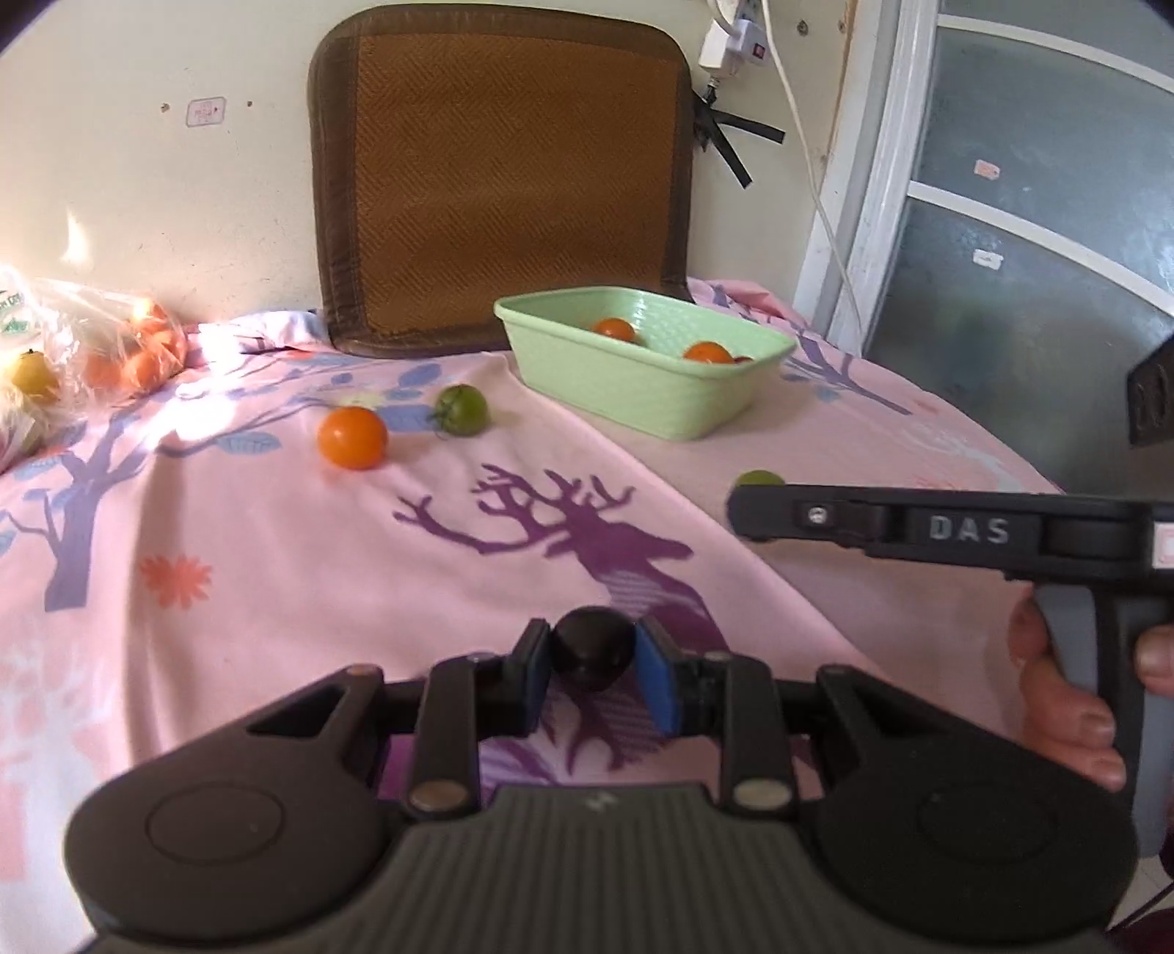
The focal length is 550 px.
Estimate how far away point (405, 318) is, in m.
0.441
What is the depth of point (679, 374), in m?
0.271
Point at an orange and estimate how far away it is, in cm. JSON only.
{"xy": [352, 435], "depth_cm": 22.9}
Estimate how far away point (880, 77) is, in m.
0.505
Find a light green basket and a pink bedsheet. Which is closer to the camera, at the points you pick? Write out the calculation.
Light green basket: at (642, 385), depth ≈ 28.9 cm
Pink bedsheet: at (189, 568), depth ≈ 16.5 cm
Comparison: 16.5 < 28.9
Closer to the camera: pink bedsheet
